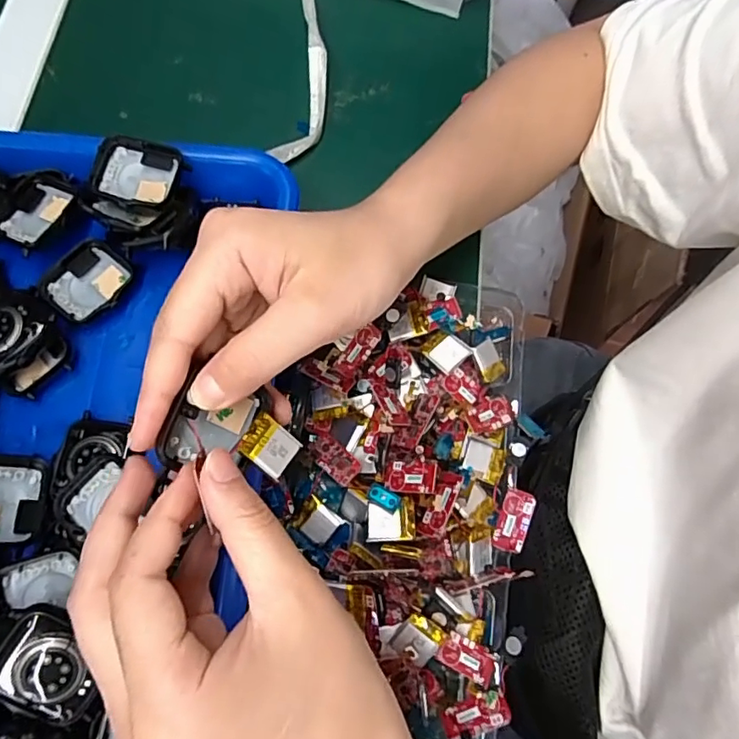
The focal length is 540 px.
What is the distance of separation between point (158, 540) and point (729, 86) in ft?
0.968

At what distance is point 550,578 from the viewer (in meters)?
0.344

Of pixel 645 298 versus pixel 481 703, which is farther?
pixel 645 298

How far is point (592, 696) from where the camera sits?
32.7 centimetres

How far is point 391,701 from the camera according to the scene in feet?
0.599

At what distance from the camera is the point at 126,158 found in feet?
0.935

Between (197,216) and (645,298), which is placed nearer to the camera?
(197,216)

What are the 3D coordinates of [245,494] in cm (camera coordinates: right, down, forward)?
(-4.2, 4.2, 18.2)

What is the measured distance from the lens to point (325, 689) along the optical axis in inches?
6.57

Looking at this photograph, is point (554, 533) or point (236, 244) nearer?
point (236, 244)

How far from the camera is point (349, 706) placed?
171mm

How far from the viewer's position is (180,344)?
0.189 metres

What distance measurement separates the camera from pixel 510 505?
10.33 inches

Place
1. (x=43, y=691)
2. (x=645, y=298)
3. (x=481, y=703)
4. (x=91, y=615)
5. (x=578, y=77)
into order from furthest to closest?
1. (x=645, y=298)
2. (x=578, y=77)
3. (x=481, y=703)
4. (x=43, y=691)
5. (x=91, y=615)

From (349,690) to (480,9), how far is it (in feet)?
1.360

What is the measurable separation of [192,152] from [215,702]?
259mm

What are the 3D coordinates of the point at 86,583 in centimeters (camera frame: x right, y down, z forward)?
(-9.0, 6.8, 17.1)

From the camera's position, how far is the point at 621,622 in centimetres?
31.6

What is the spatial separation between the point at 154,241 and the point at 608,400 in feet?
0.888

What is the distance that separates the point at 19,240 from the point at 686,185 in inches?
13.70

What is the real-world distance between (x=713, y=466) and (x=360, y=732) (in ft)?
0.679

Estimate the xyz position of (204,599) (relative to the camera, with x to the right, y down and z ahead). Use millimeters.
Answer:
(-63, 88, 206)

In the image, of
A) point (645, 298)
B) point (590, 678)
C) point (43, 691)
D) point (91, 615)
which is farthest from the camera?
point (645, 298)
